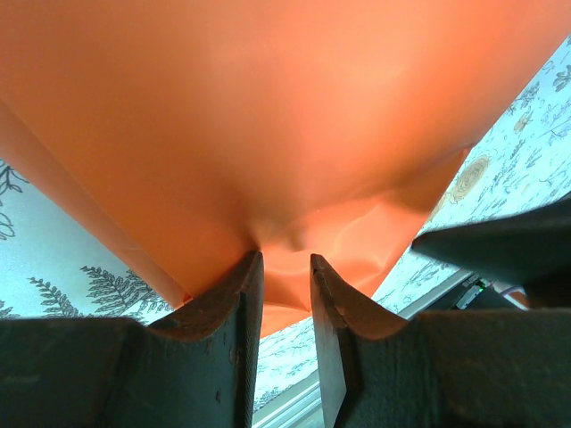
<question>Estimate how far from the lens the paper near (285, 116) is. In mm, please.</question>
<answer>116</answer>
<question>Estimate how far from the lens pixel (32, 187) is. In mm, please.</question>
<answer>84</answer>
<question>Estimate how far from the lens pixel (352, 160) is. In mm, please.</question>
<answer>147</answer>
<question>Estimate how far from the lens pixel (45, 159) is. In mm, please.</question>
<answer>81</answer>
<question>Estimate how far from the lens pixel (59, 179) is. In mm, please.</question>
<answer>86</answer>
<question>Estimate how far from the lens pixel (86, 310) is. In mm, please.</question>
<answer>114</answer>
